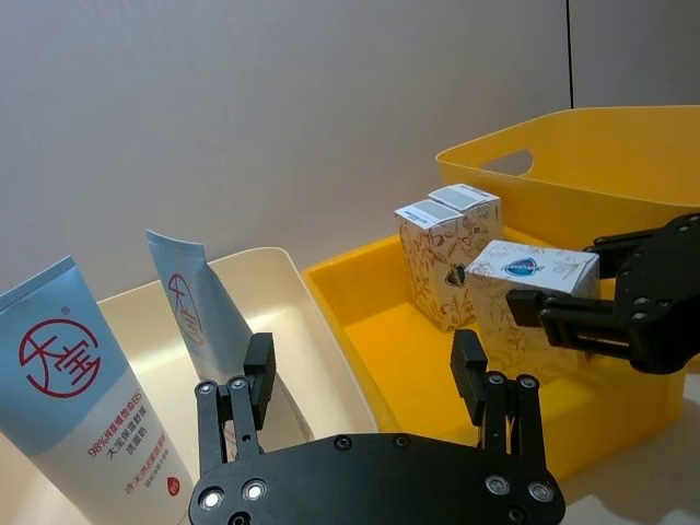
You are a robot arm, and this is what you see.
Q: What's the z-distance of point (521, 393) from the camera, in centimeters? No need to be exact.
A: Estimated at 15 cm.
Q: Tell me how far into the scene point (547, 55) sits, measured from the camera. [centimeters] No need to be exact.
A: About 53 cm from the camera.
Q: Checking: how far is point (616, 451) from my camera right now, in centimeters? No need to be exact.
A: 24 cm.
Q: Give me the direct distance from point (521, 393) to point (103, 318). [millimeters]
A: Just about 209 mm.
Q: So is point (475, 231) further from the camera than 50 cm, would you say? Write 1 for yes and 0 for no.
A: 0
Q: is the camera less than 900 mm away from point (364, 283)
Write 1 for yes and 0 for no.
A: 1
